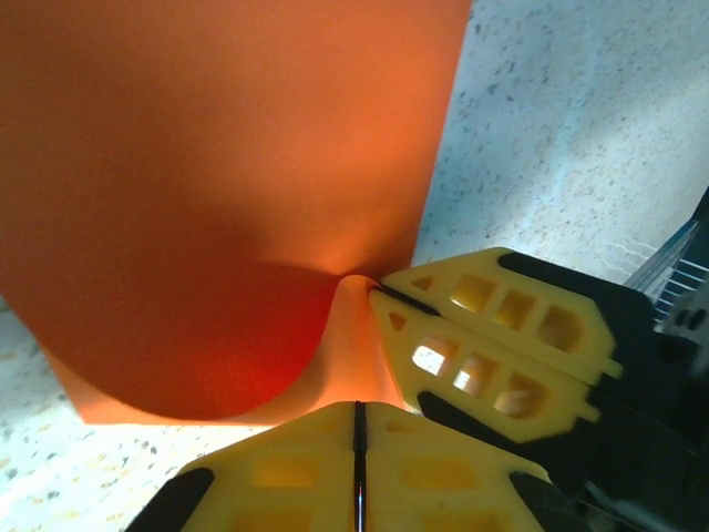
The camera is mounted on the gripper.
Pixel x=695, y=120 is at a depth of 314 mm.
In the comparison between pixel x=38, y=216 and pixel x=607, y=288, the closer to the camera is pixel x=38, y=216.
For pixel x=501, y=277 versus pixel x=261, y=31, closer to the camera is pixel x=261, y=31.
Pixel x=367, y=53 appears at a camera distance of 92 mm.
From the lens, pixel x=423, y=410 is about 104 mm away.
